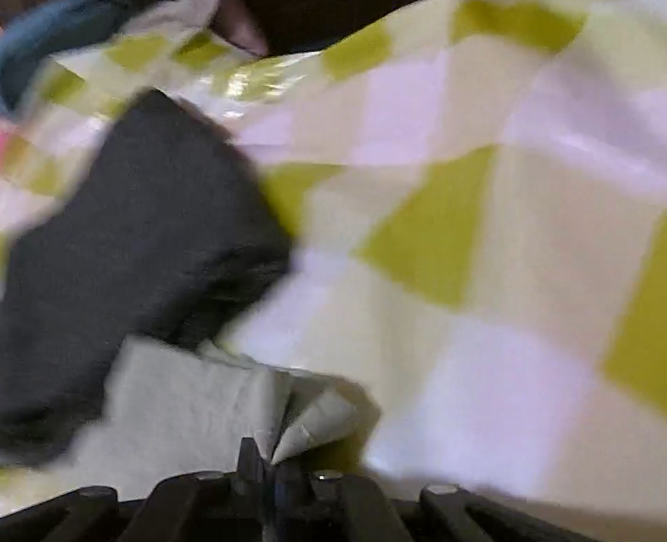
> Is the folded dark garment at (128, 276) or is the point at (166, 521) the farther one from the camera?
The folded dark garment at (128, 276).
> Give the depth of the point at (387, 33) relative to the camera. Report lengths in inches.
Around 9.8 inches.
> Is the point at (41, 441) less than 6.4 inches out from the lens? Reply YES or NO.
NO.
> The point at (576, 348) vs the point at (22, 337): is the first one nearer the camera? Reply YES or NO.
YES.
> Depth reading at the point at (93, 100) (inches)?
Around 19.6 inches.
